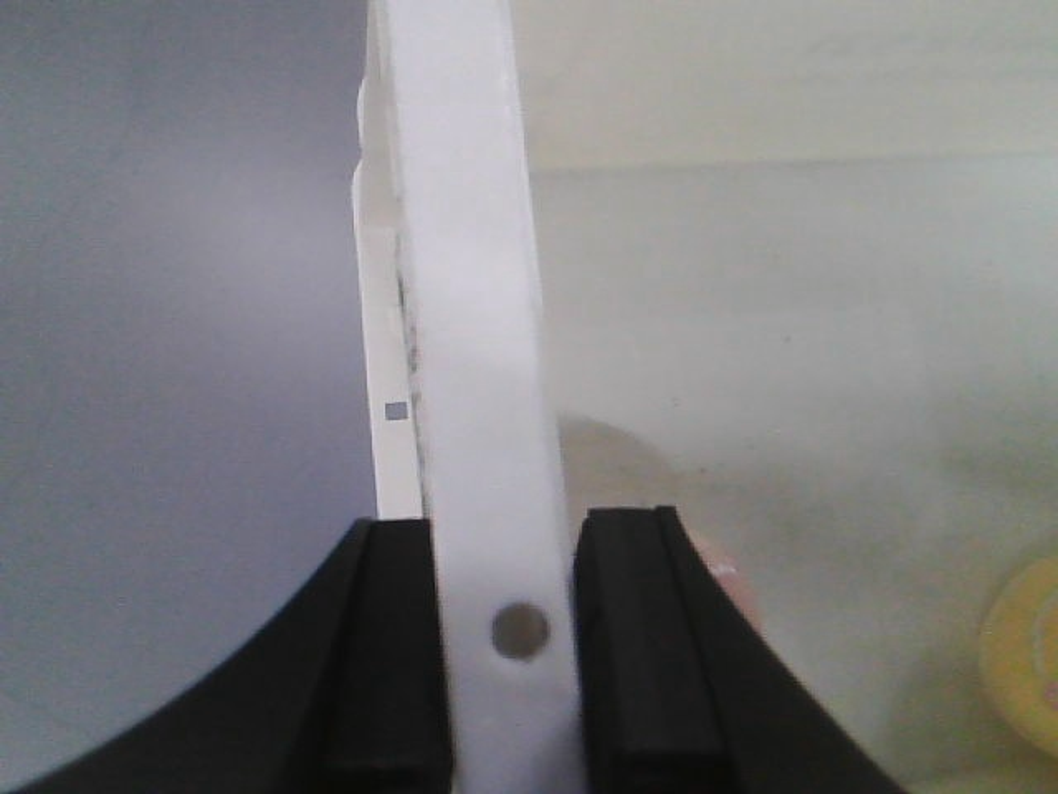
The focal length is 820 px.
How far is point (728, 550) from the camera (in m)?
0.331
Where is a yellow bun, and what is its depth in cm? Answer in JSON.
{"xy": [1030, 702], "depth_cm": 31.2}
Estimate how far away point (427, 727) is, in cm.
7.5
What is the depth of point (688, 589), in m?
0.090
